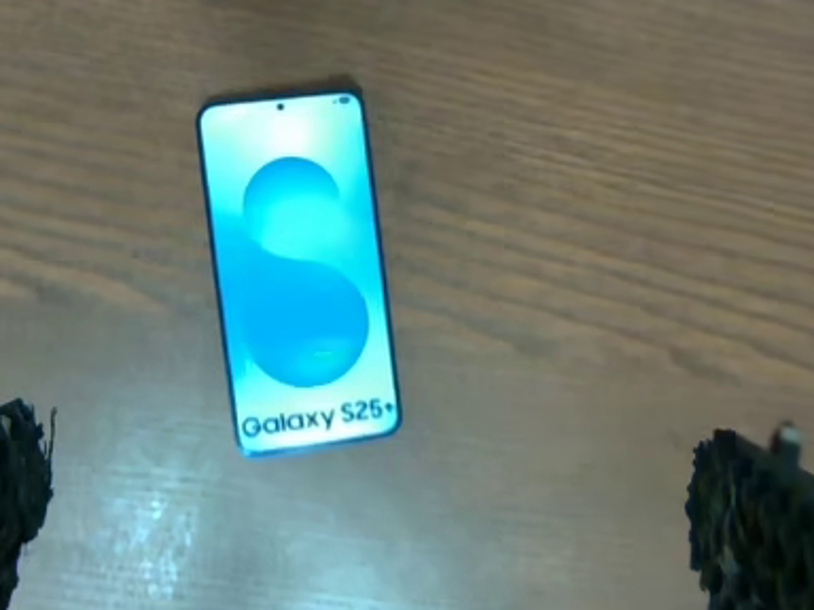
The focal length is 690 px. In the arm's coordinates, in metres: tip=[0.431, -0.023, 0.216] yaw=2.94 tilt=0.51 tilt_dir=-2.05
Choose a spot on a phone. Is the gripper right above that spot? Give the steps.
Phone: at (293, 227)
Spot straight below the gripper: (291, 320)
Gap right in the image ~ 0.001 m
Gap up in the image ~ 0.041 m
Image right, in the arm's axes = (cos(yaw), sin(yaw)) = (cos(2.94), sin(2.94)) = (-0.980, 0.200)
Image up, in the arm's axes = (-sin(yaw), cos(yaw)) = (-0.200, -0.980)
Move = gap right * image right + gap up * image up = 0.001 * (-0.980, 0.200) + 0.041 * (-0.200, -0.980) = (-0.009, -0.040) m
Target = tip + move = (0.431, -0.023) + (-0.009, -0.040) = (0.422, -0.063) m
Distance to move = sqrt((-0.009)**2 + (-0.040)**2) = 0.041 m
Lined up (within 0.02 m)? 0.041 >= 0.02, so no
